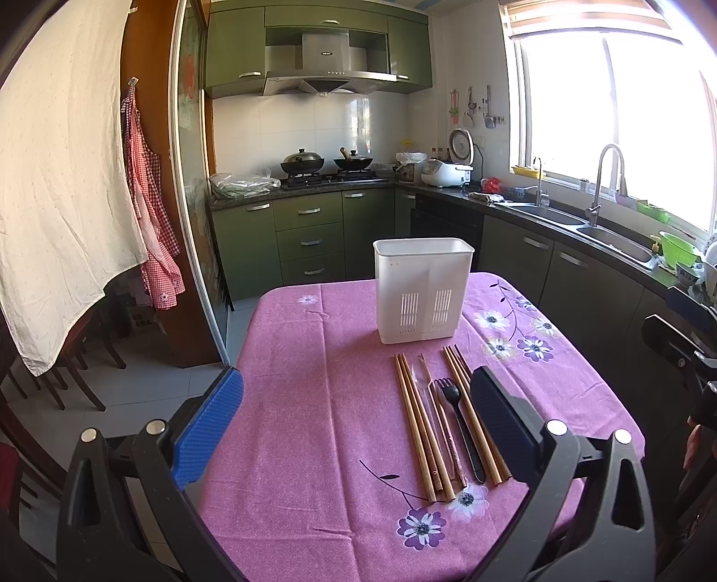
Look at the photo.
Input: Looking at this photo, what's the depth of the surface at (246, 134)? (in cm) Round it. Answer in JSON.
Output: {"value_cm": 178}
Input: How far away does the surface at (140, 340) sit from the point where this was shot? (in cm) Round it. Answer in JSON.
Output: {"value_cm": 153}
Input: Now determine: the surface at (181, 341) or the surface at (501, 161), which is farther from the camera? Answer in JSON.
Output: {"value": "surface at (501, 161)"}
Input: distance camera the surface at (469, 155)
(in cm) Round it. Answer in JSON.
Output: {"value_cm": 150}
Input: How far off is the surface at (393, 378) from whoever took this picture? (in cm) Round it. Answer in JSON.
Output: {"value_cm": 37}
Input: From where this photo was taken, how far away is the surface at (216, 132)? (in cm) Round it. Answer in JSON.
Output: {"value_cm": 168}
